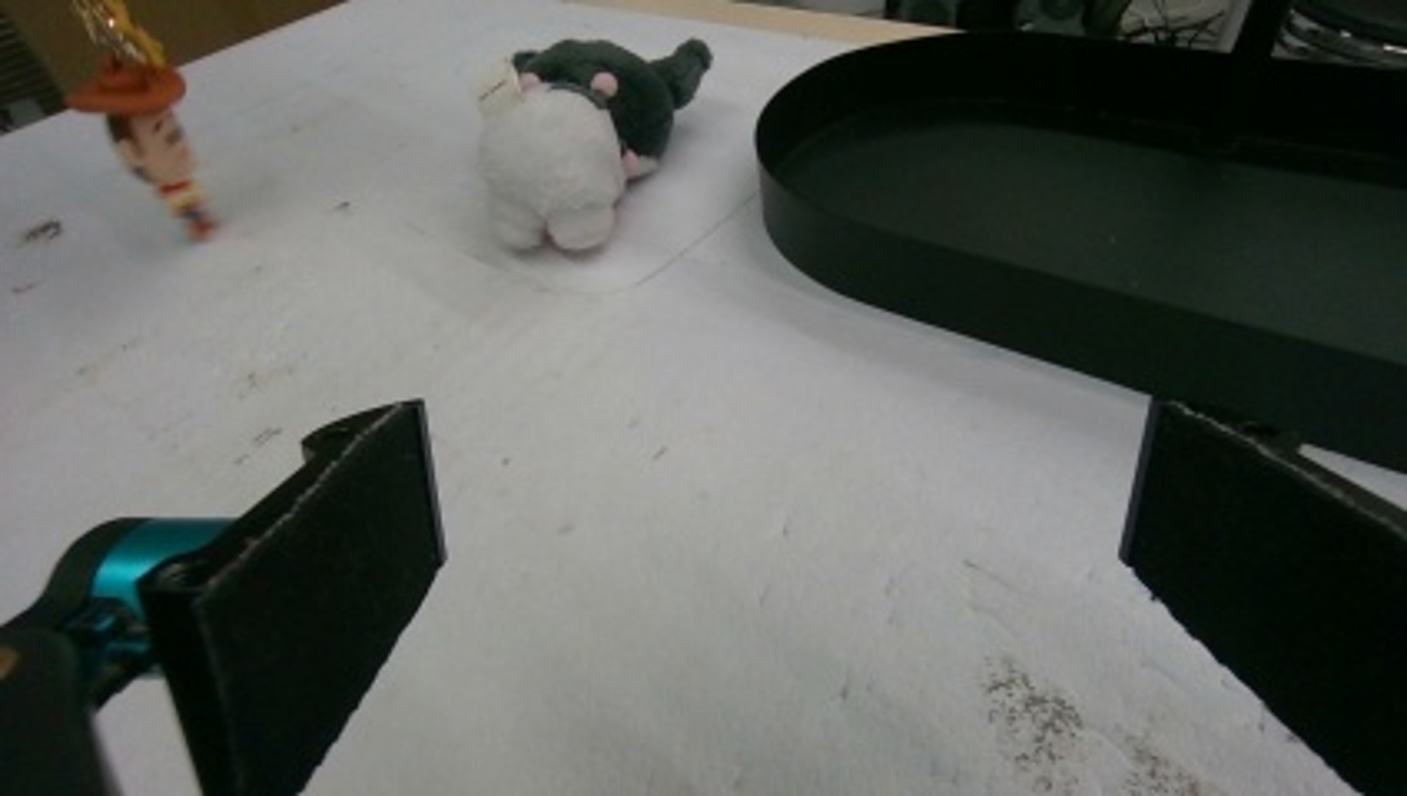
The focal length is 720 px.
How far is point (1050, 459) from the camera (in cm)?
18.3
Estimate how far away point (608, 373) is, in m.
0.23
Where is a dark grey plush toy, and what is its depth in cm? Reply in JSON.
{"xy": [642, 91], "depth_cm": 28.2}
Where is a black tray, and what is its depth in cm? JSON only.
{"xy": [1110, 203], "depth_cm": 25.5}
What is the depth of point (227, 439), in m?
0.23
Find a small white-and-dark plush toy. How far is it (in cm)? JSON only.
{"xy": [549, 144], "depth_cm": 24.3}
